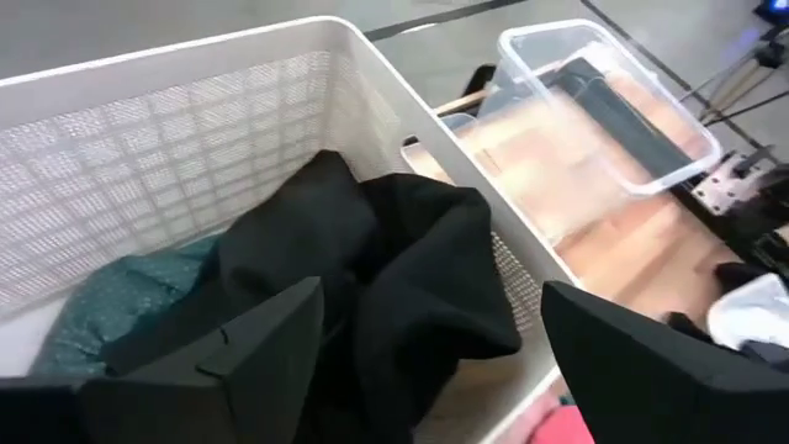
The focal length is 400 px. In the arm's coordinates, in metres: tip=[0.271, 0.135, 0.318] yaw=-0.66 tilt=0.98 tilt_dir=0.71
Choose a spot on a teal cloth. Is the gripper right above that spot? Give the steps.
Teal cloth: at (111, 308)
Spot straight below the gripper: (329, 421)
Offset right in the picture ≈ -0.192 m
Offset up in the picture ≈ 0.092 m
Picture right, in the arm's axes = (cos(yaw), sin(yaw)) = (cos(-0.66), sin(-0.66)) = (0.790, -0.613)
Picture up, in the arm's axes = (-sin(yaw), cos(yaw)) = (0.613, 0.790)
Move = offset right * picture right + offset up * picture up = -0.192 * (0.790, -0.613) + 0.092 * (0.613, 0.790) = (-0.095, 0.190) m
Goal = tip + move = (0.271, 0.135) + (-0.095, 0.190) = (0.176, 0.325) m
Length of the move = sqrt((-0.095)^2 + 0.190^2) = 0.212 m
Lined up (within 0.02 m)? 0.212 >= 0.02, so no
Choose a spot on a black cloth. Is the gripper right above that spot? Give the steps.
Black cloth: at (407, 265)
Spot straight below the gripper: (329, 421)
Offset right in the picture ≈ 0.028 m
Offset up in the picture ≈ 0.075 m
Picture right, in the arm's axes = (cos(yaw), sin(yaw)) = (cos(-0.66), sin(-0.66)) = (0.790, -0.613)
Picture up, in the arm's axes = (-sin(yaw), cos(yaw)) = (0.613, 0.790)
Move = offset right * picture right + offset up * picture up = 0.028 * (0.790, -0.613) + 0.075 * (0.613, 0.790) = (0.068, 0.042) m
Goal = tip + move = (0.271, 0.135) + (0.068, 0.042) = (0.339, 0.177) m
Length of the move = sqrt(0.068^2 + 0.042^2) = 0.080 m
Lined up (within 0.02 m)? 0.080 >= 0.02, so no
